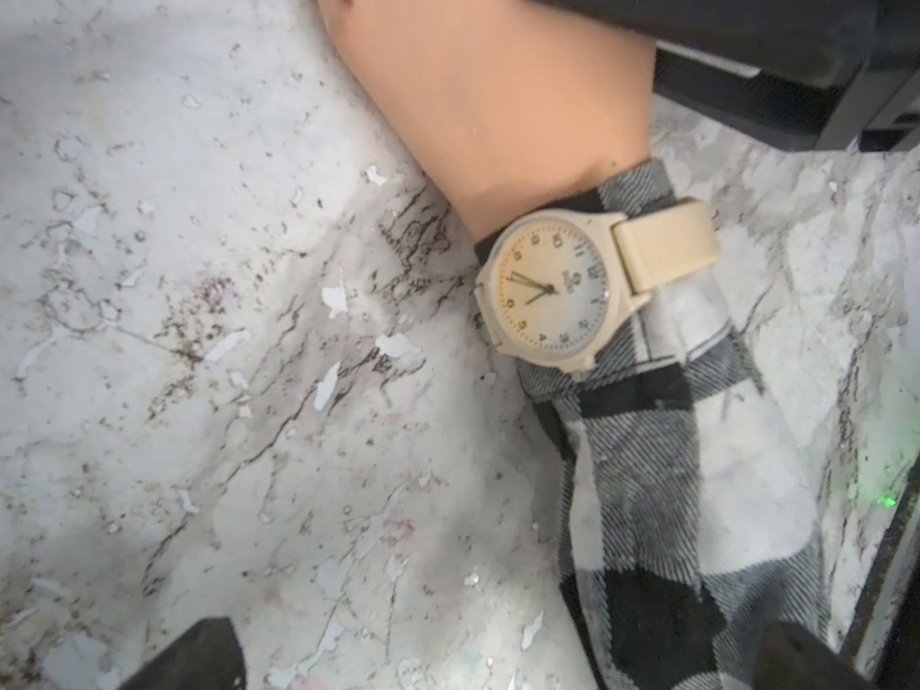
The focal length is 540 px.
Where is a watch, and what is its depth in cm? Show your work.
Position in the image: (574, 268)
Edges: (543, 209), (633, 313)
Size in pixels = √((633 - 543)² + (313 - 209)²) = 138 px
Real size ≈ 3.1 cm
Distance from the camera = focal length × real size / size in pixels = 540 × 3.1 / 138 = 12.1 cm
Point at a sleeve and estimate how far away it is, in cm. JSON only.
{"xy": [686, 559], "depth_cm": 12.7}
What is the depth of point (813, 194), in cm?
21.9
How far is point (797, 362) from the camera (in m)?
0.205
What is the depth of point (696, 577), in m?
0.127
